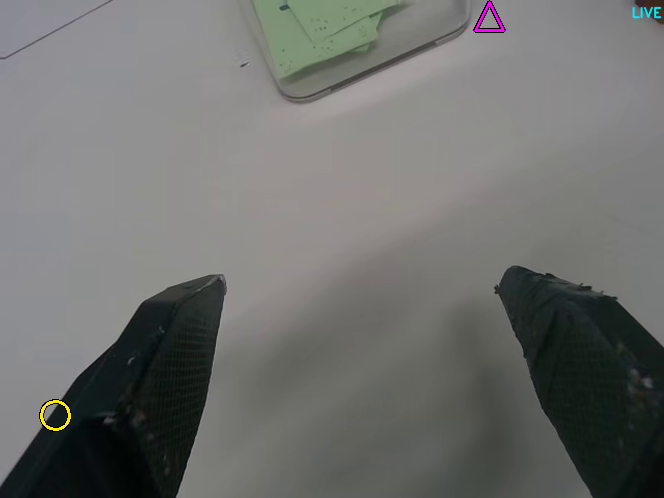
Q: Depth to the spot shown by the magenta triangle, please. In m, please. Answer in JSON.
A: {"value_m": 0.193}
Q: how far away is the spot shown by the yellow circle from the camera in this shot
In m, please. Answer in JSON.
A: {"value_m": 0.057}
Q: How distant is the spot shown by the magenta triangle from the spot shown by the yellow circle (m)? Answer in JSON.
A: {"value_m": 0.223}
